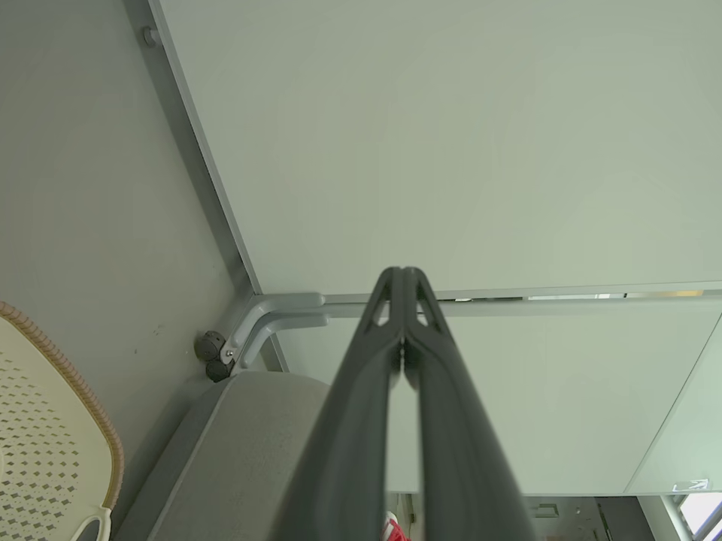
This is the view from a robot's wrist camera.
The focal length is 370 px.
Can you estimate how far the surface at (x=583, y=406) is from the basket near (x=22, y=405)? A rough figure will do.
About 126 centimeters
is the basket near (x=22, y=405) more distant from the lens than the surface at (x=180, y=259)
Yes or no?
No
Please tell me the depth of the surface at (x=689, y=272) as seen from the camera. A rough figure will do.
About 76 centimeters
More than 200 centimeters between the camera and the surface at (x=583, y=406)? Yes or no?
No
Tell which is farther away: the surface at (x=619, y=304) or the surface at (x=701, y=119).
The surface at (x=619, y=304)
